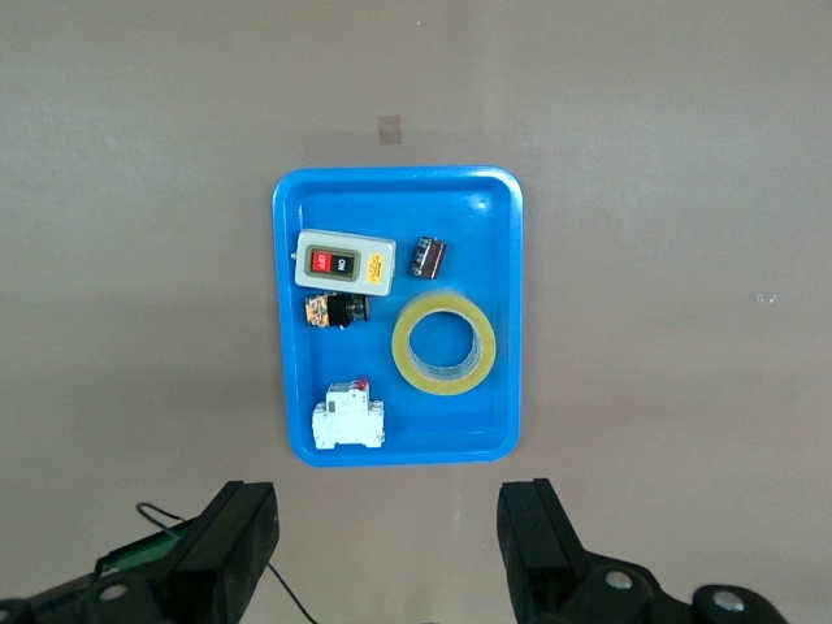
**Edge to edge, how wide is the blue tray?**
Approx. 10.3 in

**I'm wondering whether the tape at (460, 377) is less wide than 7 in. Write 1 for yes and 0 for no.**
1

